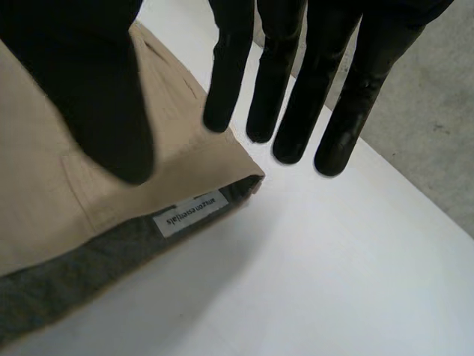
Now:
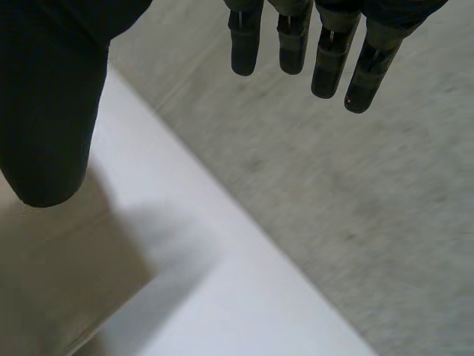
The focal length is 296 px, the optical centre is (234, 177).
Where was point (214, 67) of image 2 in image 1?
out of view
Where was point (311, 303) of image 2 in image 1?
[395, 183]
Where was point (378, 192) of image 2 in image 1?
[469, 82]
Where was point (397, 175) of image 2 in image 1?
out of view
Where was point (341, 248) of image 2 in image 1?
[428, 138]
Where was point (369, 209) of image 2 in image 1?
[458, 100]
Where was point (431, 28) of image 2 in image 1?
out of view
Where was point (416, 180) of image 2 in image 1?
out of view
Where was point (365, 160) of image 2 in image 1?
[456, 51]
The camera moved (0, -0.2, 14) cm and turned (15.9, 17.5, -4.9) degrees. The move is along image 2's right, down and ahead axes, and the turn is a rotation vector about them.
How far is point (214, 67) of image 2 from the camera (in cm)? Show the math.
In image 1: out of view, so can't triangulate
Depth ≈ 53.3 cm
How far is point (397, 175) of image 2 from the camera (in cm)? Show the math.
In image 1: out of view, so can't triangulate
Depth ≈ 47.0 cm
